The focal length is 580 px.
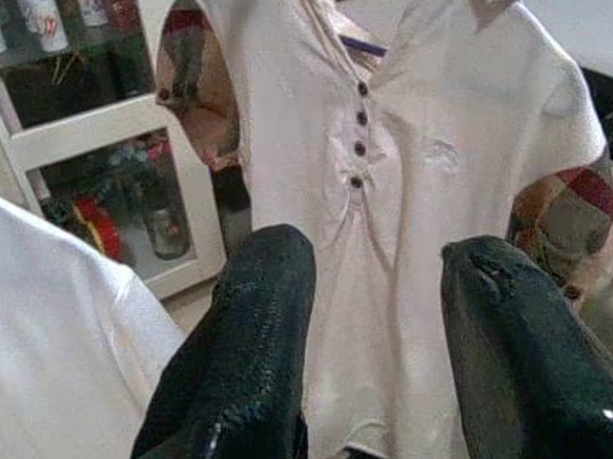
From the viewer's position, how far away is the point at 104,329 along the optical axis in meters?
0.293

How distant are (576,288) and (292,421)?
0.376m

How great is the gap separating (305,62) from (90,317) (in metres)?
0.254

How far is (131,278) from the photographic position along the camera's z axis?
27.7 cm

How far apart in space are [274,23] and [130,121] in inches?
23.57

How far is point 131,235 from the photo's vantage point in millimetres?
1190

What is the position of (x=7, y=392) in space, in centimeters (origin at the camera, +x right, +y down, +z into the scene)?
(-16.3, 8.9, 32.7)

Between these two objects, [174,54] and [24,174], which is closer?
[174,54]

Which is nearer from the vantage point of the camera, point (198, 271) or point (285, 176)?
point (285, 176)

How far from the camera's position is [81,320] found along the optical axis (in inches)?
11.38

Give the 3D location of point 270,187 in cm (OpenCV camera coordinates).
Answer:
(-3.3, -3.9, 54.1)

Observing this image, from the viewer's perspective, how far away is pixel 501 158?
15.23 inches

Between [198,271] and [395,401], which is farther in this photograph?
[198,271]

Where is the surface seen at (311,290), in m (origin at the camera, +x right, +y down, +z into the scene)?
(0.001, 0.009, 0.090)

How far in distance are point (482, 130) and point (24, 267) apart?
0.287 m

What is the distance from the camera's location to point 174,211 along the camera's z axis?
1174 millimetres

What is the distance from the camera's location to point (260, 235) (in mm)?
95

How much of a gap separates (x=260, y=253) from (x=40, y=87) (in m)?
0.957

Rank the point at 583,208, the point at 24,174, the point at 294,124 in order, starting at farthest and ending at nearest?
the point at 24,174 > the point at 294,124 > the point at 583,208

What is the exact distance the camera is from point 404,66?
1.316 feet

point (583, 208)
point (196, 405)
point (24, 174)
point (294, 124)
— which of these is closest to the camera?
point (196, 405)

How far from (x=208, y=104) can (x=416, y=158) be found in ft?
0.804

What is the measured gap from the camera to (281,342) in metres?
0.070
